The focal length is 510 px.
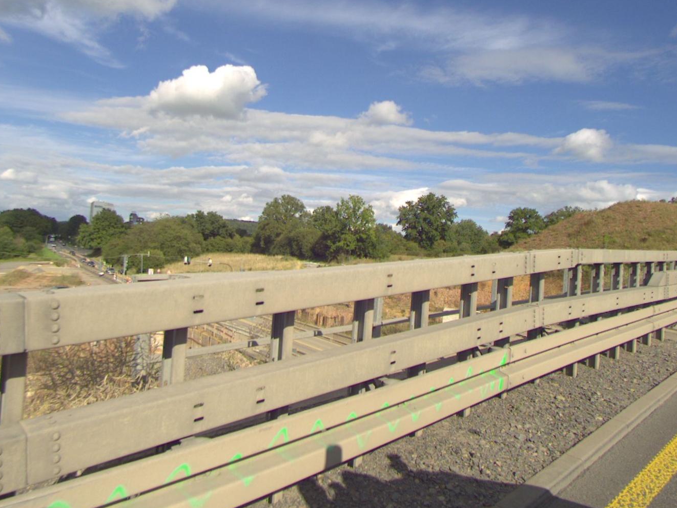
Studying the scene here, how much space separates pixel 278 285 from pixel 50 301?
2989 cm

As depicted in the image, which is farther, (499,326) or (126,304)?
(126,304)

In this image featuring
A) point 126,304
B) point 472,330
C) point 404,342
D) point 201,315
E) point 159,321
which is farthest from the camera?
point 126,304

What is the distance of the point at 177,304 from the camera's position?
6641 centimetres

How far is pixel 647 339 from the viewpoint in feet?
24.9

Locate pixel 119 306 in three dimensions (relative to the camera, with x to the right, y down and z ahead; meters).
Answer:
(-26.79, 6.14, 60.65)

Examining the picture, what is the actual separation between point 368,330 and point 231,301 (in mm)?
31260

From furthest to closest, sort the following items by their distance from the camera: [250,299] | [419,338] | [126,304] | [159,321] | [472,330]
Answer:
[250,299]
[126,304]
[159,321]
[472,330]
[419,338]

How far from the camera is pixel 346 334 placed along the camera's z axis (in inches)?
1820

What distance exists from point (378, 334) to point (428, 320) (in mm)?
7783

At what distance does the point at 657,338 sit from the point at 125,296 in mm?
73659

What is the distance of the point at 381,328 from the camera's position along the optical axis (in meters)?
46.1

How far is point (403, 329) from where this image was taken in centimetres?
4547

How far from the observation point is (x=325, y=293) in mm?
73580

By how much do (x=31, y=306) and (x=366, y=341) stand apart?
36094 mm

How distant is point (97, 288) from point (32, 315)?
25857 millimetres

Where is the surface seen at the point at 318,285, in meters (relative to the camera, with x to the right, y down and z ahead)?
(-3.06, 4.51, 76.21)

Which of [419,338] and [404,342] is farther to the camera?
[419,338]

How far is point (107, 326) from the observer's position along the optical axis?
4909 cm

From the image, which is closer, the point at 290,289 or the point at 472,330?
the point at 472,330

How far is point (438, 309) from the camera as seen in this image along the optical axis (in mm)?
5581

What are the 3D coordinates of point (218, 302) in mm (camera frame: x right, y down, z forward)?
(-17479, 6813, 73194)

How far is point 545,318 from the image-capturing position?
44010mm
